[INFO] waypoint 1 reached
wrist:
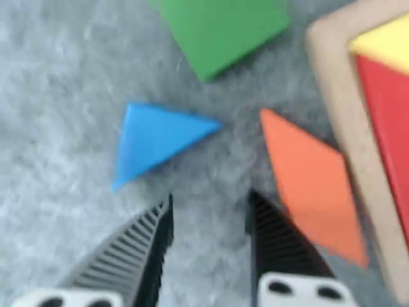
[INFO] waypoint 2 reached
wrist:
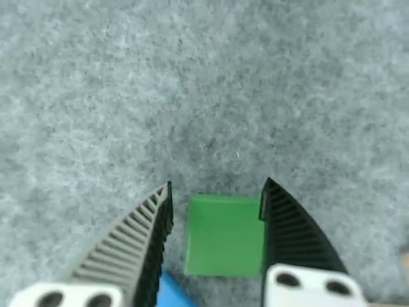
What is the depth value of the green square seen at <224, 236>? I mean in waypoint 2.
0.131 m.

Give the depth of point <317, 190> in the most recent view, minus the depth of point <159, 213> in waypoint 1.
0.040 m.

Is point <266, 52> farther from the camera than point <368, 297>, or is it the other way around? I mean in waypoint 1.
Point <368, 297>.

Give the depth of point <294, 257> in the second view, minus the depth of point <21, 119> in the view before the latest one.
-0.036 m.

